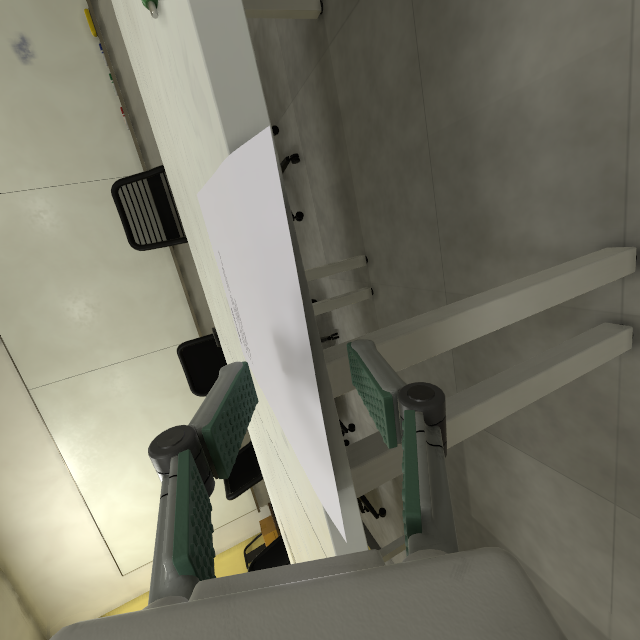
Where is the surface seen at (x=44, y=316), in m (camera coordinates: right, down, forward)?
(-1.909, -0.024, 2.226)

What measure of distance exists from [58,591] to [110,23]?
421.2cm

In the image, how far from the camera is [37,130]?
2.051 m

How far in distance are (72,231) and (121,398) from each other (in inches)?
49.66

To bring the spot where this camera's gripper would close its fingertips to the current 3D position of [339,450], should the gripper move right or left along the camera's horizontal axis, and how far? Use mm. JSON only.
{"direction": "right", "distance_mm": 22}

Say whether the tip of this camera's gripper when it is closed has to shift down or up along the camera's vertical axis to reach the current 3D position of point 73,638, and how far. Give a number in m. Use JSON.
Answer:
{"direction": "down", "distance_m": 0.019}

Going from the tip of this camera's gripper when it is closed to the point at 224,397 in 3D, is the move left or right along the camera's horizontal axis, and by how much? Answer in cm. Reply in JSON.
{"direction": "left", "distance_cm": 3.0}

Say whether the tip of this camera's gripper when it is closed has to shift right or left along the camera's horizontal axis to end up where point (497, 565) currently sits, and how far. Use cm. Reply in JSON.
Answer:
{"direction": "right", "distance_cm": 3.6}

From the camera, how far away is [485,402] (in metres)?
0.516

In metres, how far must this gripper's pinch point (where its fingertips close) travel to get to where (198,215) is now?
0.368

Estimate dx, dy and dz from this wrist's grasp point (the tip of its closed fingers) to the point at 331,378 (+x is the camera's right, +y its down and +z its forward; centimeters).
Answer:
(2.3, 4.3, 24.5)

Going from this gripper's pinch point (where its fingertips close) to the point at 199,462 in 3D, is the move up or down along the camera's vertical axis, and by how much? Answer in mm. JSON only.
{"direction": "down", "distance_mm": 20}

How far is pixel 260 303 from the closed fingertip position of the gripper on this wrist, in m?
0.061

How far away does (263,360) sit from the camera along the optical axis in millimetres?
263

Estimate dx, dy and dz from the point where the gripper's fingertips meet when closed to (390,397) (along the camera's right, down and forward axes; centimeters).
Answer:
(3.4, -0.3, -4.1)

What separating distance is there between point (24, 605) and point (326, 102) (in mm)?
4093

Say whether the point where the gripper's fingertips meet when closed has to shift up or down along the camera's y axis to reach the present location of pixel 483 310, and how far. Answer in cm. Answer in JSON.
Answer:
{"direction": "up", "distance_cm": 4.4}

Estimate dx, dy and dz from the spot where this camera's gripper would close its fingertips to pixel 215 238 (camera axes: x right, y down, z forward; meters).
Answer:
(-0.096, -0.112, 0.167)

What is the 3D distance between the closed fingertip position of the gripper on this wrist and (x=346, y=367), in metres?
0.256

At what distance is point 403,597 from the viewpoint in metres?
0.047
